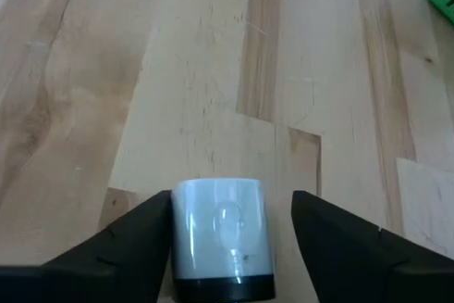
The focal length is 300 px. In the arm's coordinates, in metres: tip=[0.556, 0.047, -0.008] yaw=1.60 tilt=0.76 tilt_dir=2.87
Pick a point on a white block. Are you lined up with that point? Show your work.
White block: at (217, 232)
Spot straight below the gripper: (234, 201)
Gap right in the image ≈ -0.011 m
Gap up in the image ≈ -0.013 m
Image right, in the arm's axes = (cos(yaw), sin(yaw)) = (cos(1.60), sin(1.60)) = (-0.029, 1.000)
Image up, in the arm's axes = (-sin(yaw), cos(yaw)) = (-1.000, -0.029)
Move = gap right · image right + gap up · image up = -0.011 · (-0.029, 1.000) + (-0.013) · (-1.000, -0.029) = (0.013, -0.011) m
Goal = tip + move = (0.556, 0.047) + (0.013, -0.011) = (0.569, 0.036) m
Distance to move = √(0.013² + (-0.011)²) = 0.017 m
Lined up (within 0.02 m)? 0.017 < 0.02, so yes
